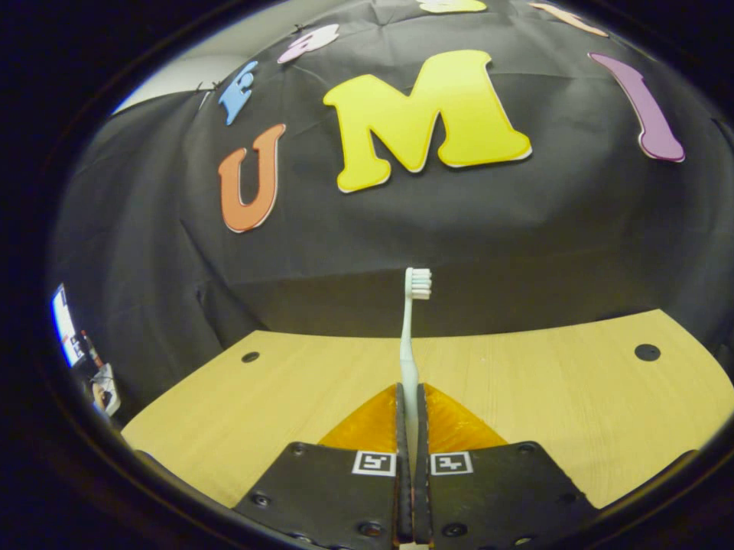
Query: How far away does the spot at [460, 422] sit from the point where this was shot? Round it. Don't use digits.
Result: Nine centimetres
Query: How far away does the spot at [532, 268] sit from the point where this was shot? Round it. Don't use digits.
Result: Thirty-five centimetres
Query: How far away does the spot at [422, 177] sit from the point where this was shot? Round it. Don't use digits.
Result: Thirty-nine centimetres
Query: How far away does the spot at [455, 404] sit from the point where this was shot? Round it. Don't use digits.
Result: Ten centimetres
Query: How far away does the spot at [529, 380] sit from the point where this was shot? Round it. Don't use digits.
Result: Twenty-six centimetres
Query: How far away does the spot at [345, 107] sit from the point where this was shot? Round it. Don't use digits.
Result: Forty-two centimetres
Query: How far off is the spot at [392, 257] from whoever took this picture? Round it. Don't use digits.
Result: Forty-six centimetres
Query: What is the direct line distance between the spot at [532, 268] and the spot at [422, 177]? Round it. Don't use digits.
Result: Twenty-six centimetres
